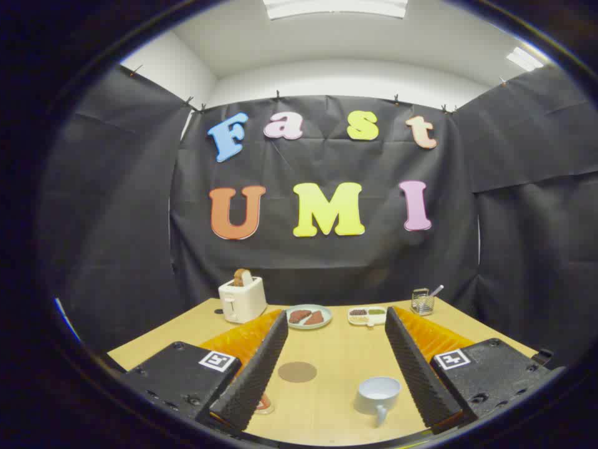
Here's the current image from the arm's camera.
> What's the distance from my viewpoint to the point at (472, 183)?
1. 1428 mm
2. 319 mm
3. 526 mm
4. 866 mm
4
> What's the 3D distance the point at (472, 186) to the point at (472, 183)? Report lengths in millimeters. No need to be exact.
19 mm
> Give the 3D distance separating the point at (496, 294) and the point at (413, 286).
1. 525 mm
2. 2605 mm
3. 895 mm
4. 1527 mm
1
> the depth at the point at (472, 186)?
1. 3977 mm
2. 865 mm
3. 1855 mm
2
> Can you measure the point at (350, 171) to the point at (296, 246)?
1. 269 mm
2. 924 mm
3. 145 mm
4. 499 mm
4
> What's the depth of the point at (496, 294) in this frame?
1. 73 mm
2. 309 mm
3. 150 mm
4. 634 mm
4
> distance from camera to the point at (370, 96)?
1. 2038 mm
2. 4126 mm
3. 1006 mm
3
